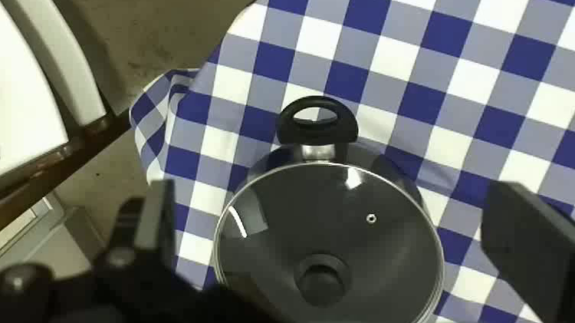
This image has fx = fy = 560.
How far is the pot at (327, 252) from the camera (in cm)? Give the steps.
Actual span ≈ 23.5 cm
Edges: (248, 174), (441, 287)
Span in pixels = √((441 − 248)² + (287 − 174)²) = 224 px
Distance from the camera = focal length × actual span / span in pixels = 560 × 23.5 / 224 = 58.8 cm
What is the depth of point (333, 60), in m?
0.662
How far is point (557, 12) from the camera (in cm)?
58.7
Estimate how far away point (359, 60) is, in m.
0.654
